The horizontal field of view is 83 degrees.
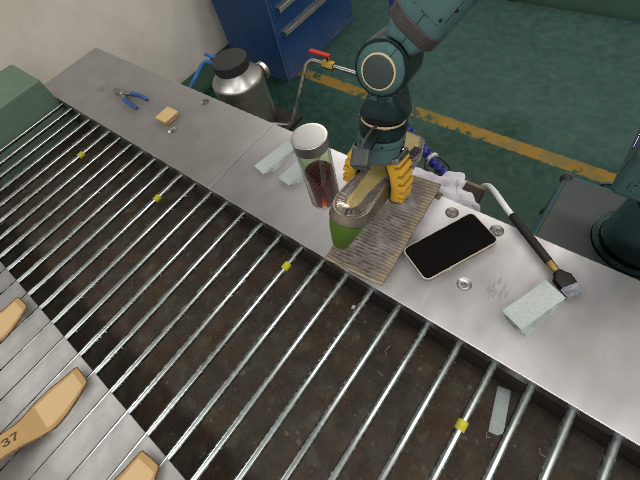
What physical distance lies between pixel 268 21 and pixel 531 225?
1696 millimetres

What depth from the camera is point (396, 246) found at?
685 mm

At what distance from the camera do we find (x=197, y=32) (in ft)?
7.168

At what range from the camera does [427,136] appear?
1857mm

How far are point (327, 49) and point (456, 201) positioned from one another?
2.025m

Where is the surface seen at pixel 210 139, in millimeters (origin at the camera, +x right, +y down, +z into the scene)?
(-289, -265, 952)

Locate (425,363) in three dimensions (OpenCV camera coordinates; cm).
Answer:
(20.3, 23.8, 69.4)

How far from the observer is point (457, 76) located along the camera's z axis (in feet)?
6.703

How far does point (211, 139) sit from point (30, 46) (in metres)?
1.336

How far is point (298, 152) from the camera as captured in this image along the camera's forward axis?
626mm

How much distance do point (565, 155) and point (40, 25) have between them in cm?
243.2

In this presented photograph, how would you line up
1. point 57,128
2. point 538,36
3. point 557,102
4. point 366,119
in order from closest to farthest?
point 366,119 < point 57,128 < point 557,102 < point 538,36

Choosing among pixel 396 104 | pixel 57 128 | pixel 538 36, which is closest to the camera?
pixel 396 104

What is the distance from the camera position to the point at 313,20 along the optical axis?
2210 millimetres

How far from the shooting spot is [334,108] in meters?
2.090

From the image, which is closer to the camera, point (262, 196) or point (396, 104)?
point (396, 104)

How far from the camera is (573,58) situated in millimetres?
1954

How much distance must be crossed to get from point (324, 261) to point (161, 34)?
6.503 feet

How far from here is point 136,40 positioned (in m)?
1.936

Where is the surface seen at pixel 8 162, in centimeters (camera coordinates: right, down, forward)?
(-100.2, -24.9, 115.9)

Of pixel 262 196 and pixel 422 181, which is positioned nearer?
pixel 422 181

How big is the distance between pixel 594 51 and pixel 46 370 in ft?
8.852

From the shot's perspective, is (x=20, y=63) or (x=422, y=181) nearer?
(x=422, y=181)
